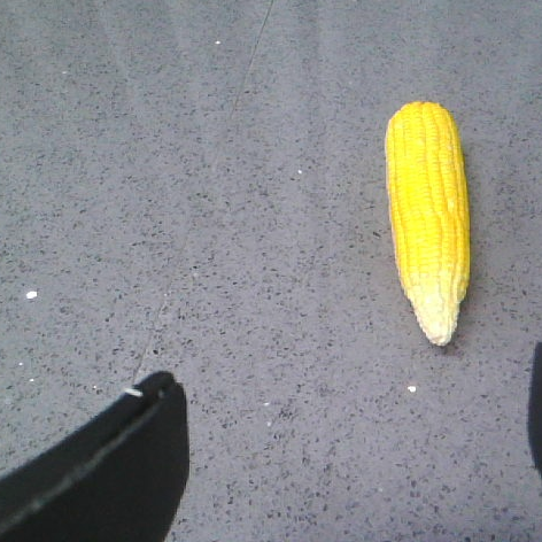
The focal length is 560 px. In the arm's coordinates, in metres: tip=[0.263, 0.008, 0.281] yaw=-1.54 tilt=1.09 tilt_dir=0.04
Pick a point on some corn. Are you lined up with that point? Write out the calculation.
Corn: at (427, 185)
Going straight down, the gripper lands: below the image
Gap right in the image ≈ 0.039 m
Gap up in the image ≈ 0.201 m
Image right, in the arm's axes = (cos(yaw), sin(yaw)) = (cos(-1.54), sin(-1.54)) = (0.031, -1.000)
Image up, in the arm's axes = (-sin(yaw), cos(yaw)) = (1.000, 0.031)
Move = gap right × image right + gap up × image up = 0.039 × (0.031, -1.000) + 0.201 × (1.000, 0.031) = (0.202, -0.033) m
Target = tip + move = (0.263, 0.008) + (0.202, -0.033) = (0.465, -0.025) m
Length of the move = √(0.202² + (-0.033)²) = 0.205 m
Lined up (within 0.02 m)? 0.205 ≥ 0.02, so no
